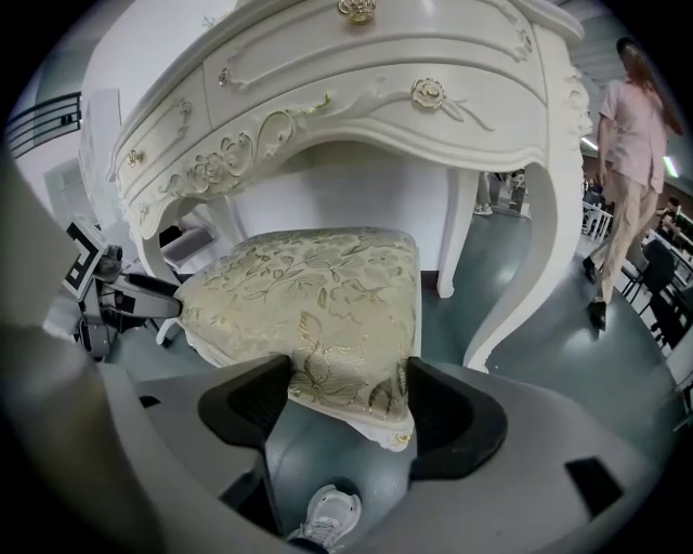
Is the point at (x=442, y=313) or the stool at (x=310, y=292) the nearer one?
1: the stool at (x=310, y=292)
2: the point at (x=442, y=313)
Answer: 1
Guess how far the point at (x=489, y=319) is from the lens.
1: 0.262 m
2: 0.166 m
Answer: 1
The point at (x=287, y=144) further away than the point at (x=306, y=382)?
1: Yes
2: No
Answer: 1
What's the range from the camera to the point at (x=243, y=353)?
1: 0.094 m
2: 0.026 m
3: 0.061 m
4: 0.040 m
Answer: 1
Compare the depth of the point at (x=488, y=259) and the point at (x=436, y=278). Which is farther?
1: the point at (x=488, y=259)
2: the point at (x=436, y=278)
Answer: 1
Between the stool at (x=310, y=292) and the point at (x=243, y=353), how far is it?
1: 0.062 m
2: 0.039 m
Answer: 1
